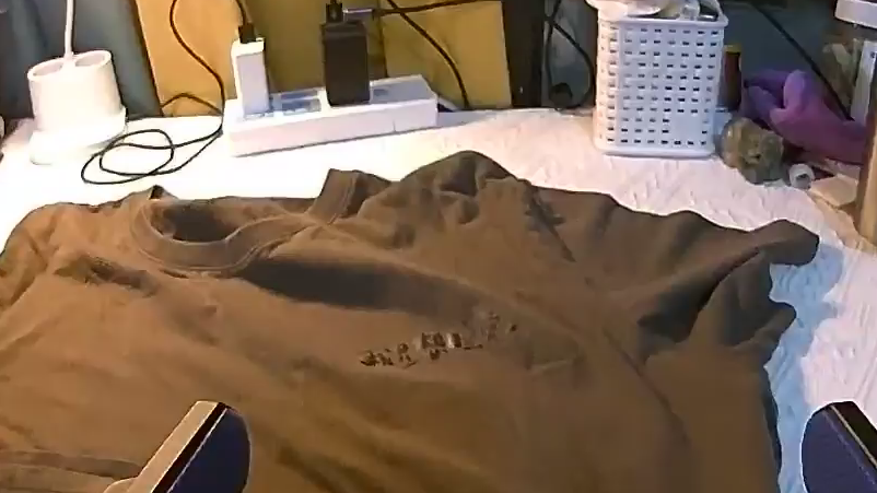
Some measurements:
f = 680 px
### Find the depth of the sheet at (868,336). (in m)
Roughly 0.346m.

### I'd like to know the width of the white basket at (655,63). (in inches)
Roughly 3.8in.

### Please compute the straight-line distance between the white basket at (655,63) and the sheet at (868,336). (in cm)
Roughly 26.2cm.

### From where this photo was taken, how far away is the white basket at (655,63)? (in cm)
Roughly 50.3cm.

